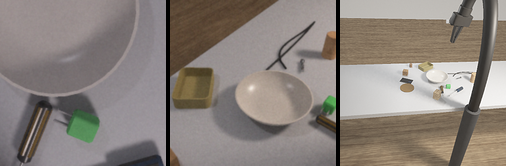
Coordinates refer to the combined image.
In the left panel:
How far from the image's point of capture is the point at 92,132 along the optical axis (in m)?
0.386

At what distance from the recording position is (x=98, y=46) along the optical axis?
38.6 centimetres

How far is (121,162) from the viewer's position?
1.379ft

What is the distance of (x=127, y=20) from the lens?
36.5 cm

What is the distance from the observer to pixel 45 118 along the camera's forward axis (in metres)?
0.398

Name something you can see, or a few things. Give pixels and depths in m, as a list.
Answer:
- charger [81, 124]: 0.385 m
- bowl [53, 8]: 0.387 m
- screwdriver [34, 134]: 0.401 m

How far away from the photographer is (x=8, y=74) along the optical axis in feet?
1.232

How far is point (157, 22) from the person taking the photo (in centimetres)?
38.7

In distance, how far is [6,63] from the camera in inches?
15.03
